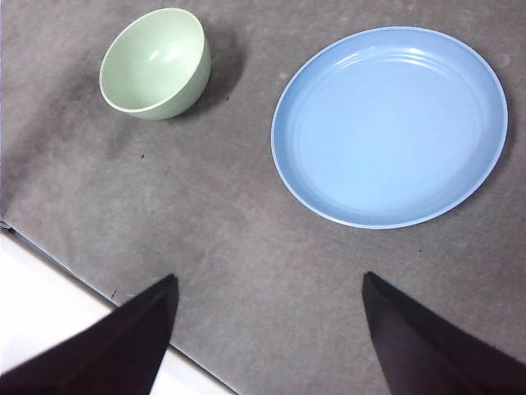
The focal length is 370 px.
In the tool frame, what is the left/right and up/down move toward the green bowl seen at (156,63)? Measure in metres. 0.14 m to the left; 0.06 m up
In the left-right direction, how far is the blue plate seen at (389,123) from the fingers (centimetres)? 11 cm to the right
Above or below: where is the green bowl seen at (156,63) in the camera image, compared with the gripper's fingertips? above
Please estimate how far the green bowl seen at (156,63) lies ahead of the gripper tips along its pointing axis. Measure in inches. approximately 16 in
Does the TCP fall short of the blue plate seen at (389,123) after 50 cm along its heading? no
